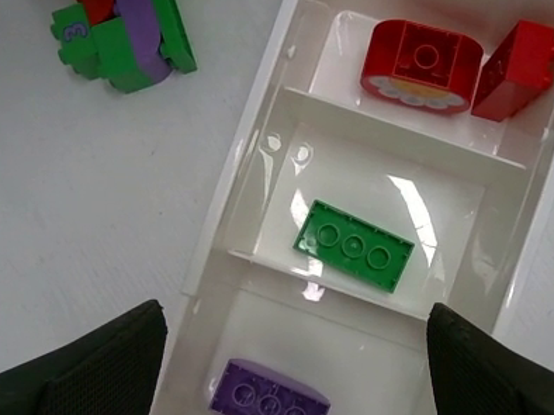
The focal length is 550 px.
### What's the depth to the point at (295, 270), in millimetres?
329mm

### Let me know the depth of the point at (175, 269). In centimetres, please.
34.6cm

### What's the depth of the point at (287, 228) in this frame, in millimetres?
336mm

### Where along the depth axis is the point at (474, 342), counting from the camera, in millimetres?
110mm

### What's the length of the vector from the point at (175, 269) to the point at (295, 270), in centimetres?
7.7cm

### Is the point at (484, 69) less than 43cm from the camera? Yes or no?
yes

